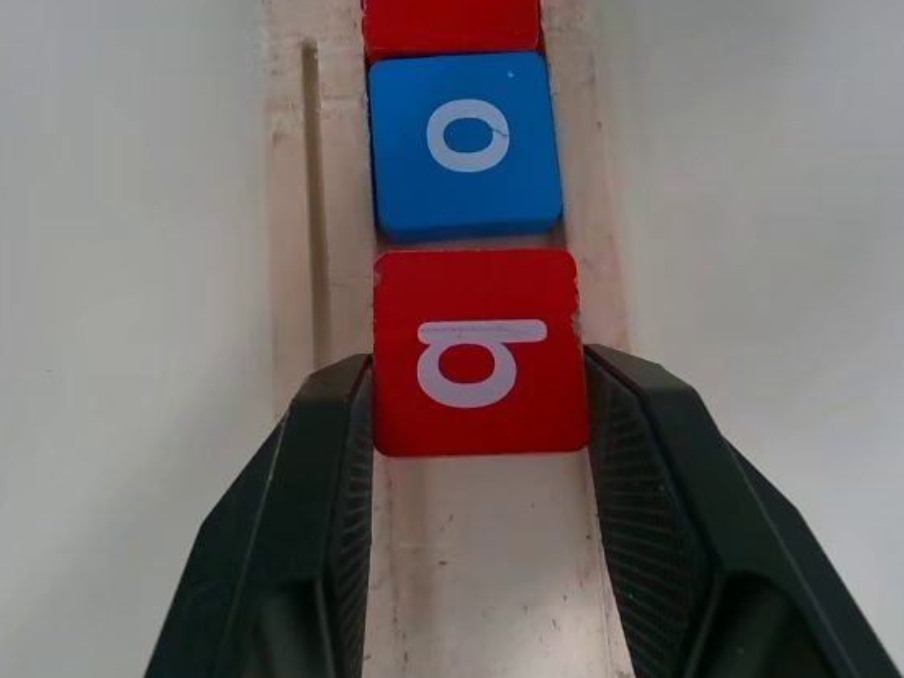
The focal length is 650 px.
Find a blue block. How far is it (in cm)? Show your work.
Pixel: (464, 146)
Edges: (374, 153), (553, 140)
Span in pixels = sqrt((553 - 374)^2 + (153 - 140)^2) = 179 px
True span: about 3.0 cm
Depth = focal length * true span / span in pixels = 650 * 3.0 / 179 = 10.9 cm
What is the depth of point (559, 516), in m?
0.10
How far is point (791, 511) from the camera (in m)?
0.06
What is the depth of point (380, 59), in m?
0.11
